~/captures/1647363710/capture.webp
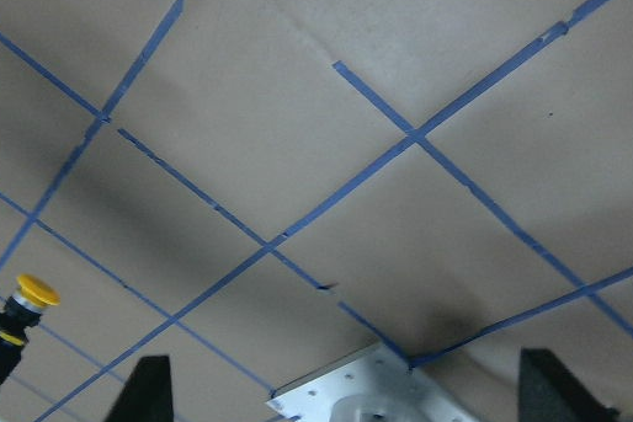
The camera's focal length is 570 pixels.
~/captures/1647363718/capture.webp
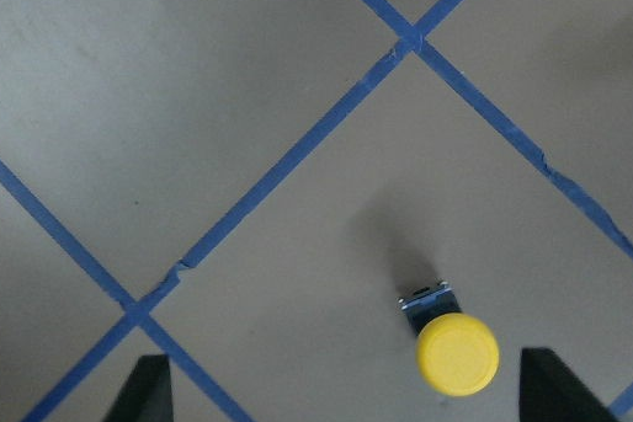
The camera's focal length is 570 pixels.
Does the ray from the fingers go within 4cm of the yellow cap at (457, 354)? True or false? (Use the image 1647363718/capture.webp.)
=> false
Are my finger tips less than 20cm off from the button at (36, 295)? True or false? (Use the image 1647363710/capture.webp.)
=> false
